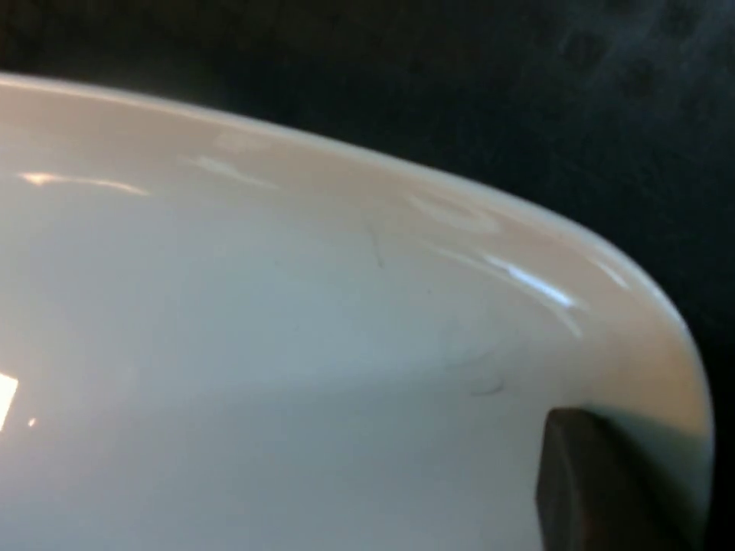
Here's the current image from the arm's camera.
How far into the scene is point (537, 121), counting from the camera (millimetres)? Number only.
116
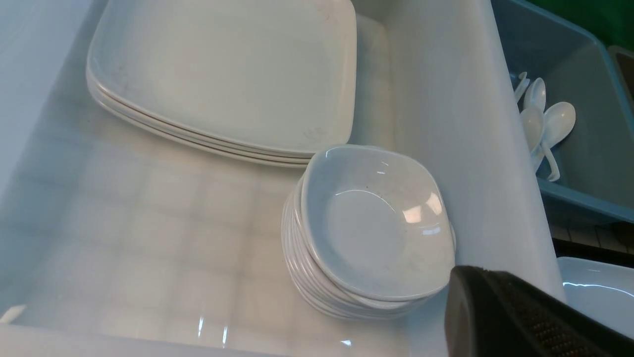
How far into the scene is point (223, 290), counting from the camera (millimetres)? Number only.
351
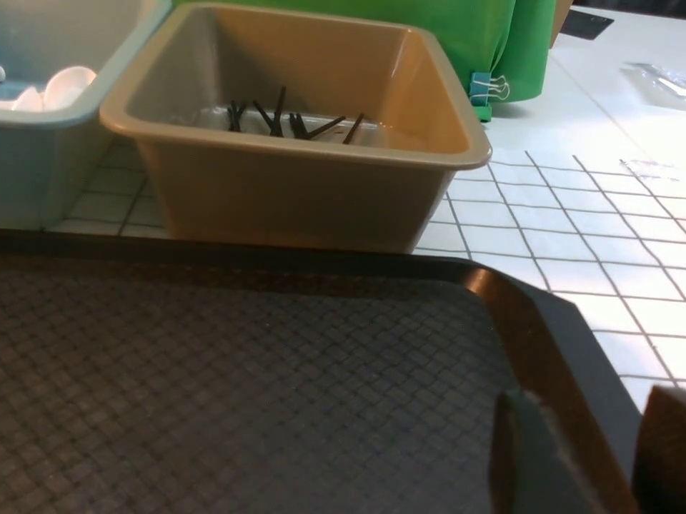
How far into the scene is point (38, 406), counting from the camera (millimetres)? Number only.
304
